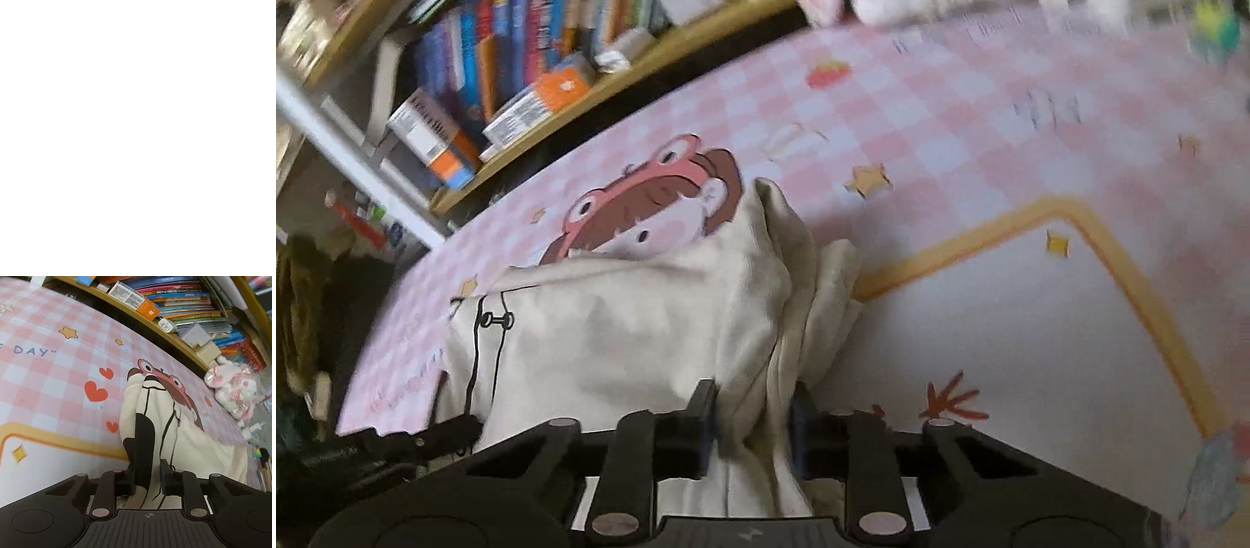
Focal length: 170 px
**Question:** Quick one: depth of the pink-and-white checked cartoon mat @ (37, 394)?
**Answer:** 15 cm

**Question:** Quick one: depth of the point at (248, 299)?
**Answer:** 33 cm

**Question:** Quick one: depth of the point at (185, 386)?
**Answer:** 40 cm

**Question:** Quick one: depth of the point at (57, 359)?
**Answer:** 20 cm

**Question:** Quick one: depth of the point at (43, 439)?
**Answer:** 14 cm

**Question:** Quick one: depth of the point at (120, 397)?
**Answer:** 23 cm

